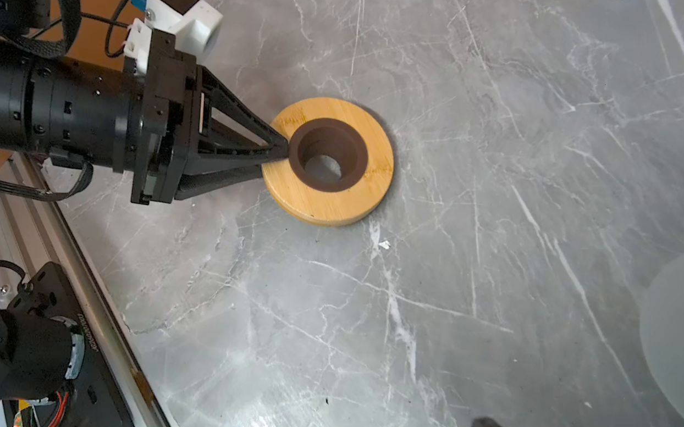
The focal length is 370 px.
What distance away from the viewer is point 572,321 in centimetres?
23.1

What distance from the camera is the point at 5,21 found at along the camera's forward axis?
15.8cm

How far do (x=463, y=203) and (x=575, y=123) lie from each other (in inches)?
3.43

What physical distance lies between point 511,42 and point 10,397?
0.464 metres

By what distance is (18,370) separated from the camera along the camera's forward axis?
0.240 m

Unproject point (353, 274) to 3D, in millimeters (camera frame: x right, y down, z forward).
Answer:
(7, 41, 271)

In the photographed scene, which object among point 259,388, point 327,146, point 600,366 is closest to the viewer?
point 600,366

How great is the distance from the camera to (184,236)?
321 mm

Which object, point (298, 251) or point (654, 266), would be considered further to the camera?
point (298, 251)

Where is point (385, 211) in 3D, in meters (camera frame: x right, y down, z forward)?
(0.030, -0.001, 0.285)

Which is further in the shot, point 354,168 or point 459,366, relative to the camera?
point 354,168

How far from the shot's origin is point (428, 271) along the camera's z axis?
0.854 ft

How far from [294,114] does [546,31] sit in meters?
0.200

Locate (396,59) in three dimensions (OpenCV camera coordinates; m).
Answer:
(0.045, -0.126, 0.339)

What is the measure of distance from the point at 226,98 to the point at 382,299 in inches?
6.52

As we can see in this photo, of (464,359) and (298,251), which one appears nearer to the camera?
(464,359)

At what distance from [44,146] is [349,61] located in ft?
0.844

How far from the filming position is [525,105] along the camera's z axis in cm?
29.2

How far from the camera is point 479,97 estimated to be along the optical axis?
0.304 m

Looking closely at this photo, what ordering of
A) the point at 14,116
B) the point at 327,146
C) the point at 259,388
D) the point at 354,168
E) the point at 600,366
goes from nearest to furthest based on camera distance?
1. the point at 14,116
2. the point at 600,366
3. the point at 259,388
4. the point at 354,168
5. the point at 327,146

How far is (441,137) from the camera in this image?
0.978 feet

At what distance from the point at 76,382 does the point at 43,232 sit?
0.608 feet

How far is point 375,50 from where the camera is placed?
1.145 feet
